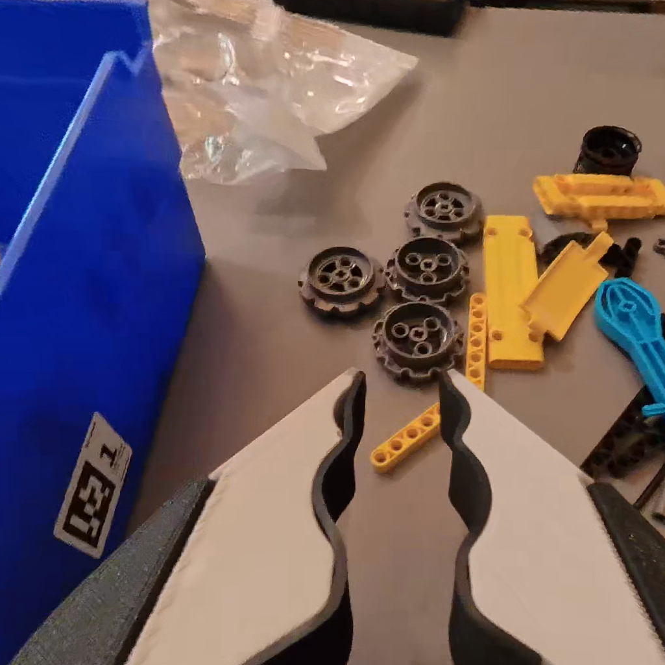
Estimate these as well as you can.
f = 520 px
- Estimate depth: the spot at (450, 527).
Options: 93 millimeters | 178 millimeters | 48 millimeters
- 178 millimeters
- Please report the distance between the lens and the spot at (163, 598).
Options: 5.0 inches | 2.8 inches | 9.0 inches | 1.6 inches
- 2.8 inches
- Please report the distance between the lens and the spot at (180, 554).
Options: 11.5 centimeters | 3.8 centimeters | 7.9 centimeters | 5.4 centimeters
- 7.9 centimeters
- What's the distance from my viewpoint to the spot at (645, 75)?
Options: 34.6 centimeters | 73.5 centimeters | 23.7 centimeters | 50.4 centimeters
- 34.6 centimeters
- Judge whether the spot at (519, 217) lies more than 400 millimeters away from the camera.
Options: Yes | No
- No
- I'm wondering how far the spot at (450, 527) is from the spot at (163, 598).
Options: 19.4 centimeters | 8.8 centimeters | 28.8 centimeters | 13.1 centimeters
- 13.1 centimeters
